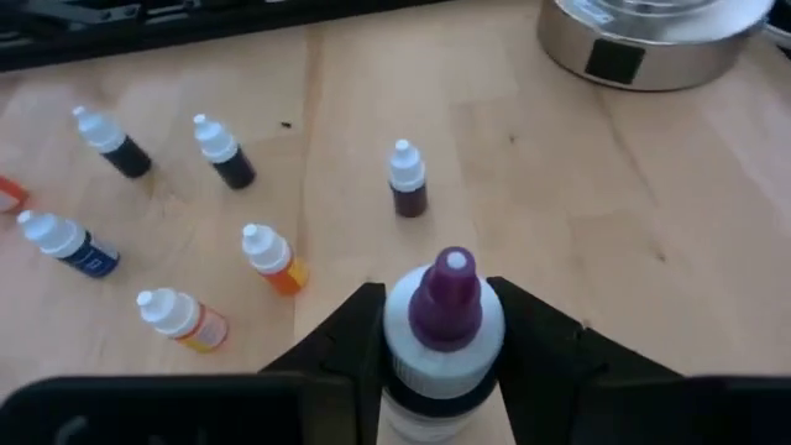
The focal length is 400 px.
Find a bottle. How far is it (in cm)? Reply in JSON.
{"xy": [64, 241], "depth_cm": 19.4}
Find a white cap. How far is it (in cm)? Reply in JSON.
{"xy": [408, 167], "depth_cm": 18.6}
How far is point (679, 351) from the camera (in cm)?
16.7
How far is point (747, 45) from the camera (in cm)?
25.1
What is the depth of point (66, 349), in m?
0.199
